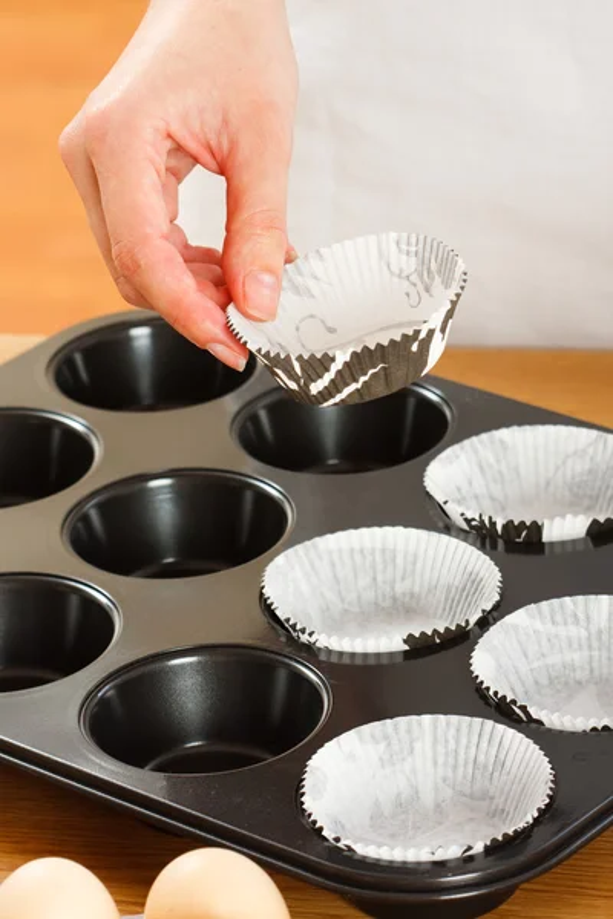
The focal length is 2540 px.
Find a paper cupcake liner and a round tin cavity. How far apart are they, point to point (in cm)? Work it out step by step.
Paper cupcake liner: at (426, 786), depth ~ 70.3 cm
Round tin cavity: at (206, 711), depth ~ 76.2 cm
Difference across the image ~ 6.5 cm
Depth difference = 76.2 - 70.3 = 5.9 cm
Distance = sqrt(difference across the image**2 + depth difference**2) = sqrt(6.5**2 + 5.9**2) = 8.8 cm
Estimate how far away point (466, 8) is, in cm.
97.6
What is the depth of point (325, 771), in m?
0.686
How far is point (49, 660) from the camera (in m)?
0.813
